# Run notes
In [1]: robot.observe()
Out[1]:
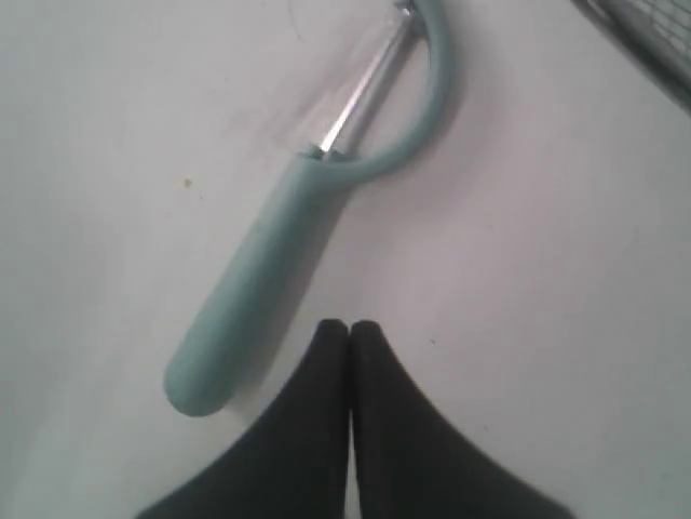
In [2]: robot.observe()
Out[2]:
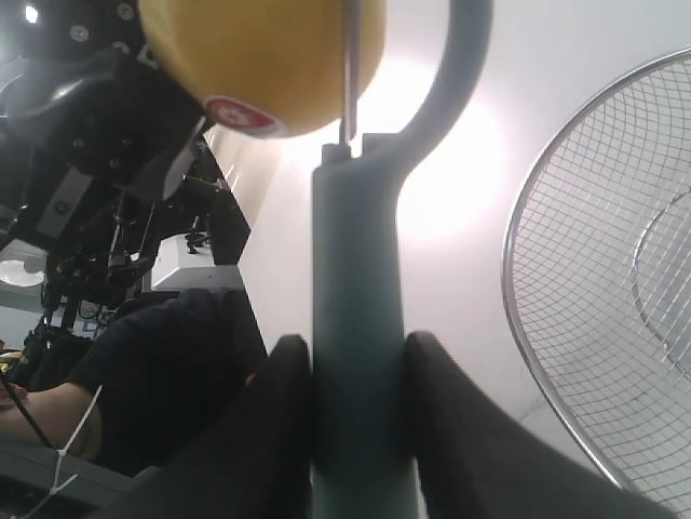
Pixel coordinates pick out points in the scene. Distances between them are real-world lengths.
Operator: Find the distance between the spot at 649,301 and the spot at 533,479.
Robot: It's about 286 millimeters.
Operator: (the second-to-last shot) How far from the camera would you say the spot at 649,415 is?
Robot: About 178 millimeters.
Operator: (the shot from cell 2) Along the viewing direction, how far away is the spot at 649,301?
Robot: 305 millimeters from the camera.
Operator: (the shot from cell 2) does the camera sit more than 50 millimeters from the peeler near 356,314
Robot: yes
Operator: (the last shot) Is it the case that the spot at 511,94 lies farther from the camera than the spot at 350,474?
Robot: yes
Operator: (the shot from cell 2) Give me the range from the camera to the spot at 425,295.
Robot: About 484 millimeters from the camera.
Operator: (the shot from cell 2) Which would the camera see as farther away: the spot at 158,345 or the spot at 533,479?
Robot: The spot at 158,345 is more distant.
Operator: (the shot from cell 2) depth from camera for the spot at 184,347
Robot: Approximately 1185 millimeters.
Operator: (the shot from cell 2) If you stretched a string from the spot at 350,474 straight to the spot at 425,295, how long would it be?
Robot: Just about 396 millimeters.
